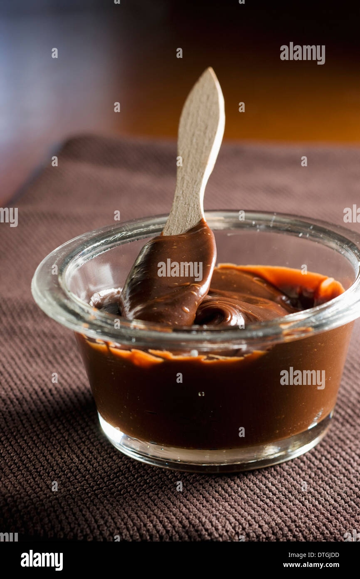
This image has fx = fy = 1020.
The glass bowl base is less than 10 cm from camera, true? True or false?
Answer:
False.
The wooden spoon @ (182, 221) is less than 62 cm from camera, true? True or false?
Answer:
True.
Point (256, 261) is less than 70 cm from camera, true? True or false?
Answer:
True.
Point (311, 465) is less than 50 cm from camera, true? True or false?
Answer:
True.
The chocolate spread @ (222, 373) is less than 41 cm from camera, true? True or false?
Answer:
True.
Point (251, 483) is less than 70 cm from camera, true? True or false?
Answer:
True.
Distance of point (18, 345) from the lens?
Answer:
34.6 cm.
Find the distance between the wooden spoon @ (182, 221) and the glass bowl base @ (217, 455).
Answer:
7.2 cm.
